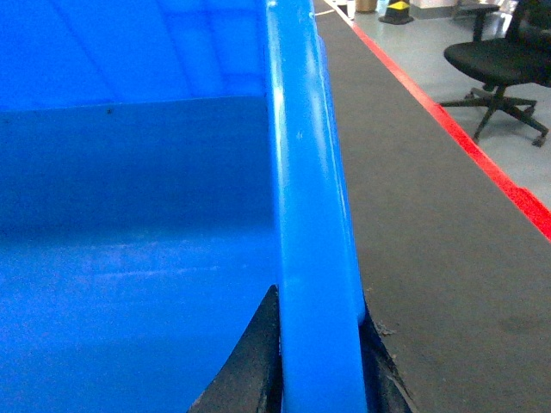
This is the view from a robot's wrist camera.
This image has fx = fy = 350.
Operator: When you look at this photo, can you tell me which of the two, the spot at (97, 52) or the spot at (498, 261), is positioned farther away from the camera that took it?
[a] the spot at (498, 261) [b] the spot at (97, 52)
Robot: a
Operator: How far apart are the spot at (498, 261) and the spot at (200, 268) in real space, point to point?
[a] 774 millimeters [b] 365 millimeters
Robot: b
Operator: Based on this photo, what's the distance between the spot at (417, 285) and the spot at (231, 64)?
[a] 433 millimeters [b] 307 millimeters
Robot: b
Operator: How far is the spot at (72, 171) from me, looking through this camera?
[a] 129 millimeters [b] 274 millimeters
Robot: b
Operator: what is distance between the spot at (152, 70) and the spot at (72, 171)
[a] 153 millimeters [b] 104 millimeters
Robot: b
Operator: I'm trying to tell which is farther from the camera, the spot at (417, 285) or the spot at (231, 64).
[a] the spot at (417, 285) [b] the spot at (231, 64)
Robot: a
